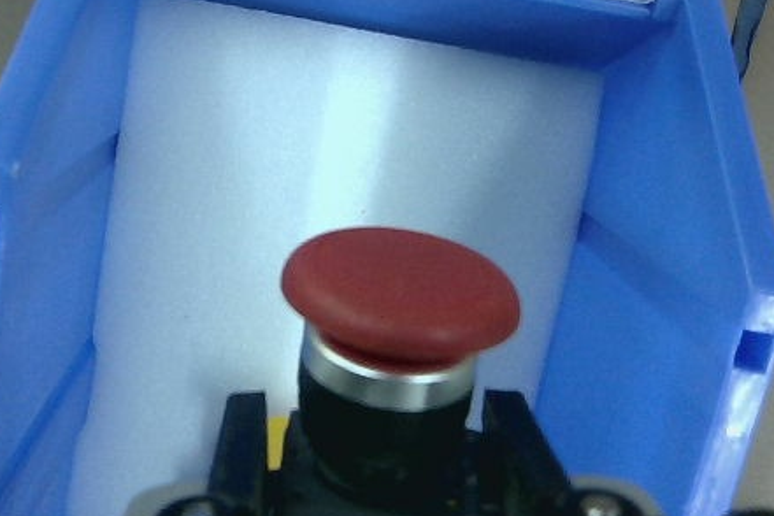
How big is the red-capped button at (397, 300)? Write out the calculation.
Actual size ≈ 4.1 cm
Edge pixels: (288, 300), (516, 300)
Size in pixels = 516 - 288 = 228 px
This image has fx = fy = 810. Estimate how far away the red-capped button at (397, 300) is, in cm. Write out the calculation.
Depth = focal length · actual size / size in pixels = 810 · 4.1 / 228 = 14.6 cm
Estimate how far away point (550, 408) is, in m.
0.320
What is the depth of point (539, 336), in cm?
33.0
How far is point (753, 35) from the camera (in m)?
0.322
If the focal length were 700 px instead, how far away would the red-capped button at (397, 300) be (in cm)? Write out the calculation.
Depth = focal length · actual size / size in pixels = 700 · 4.1 / 228 = 12.6 cm
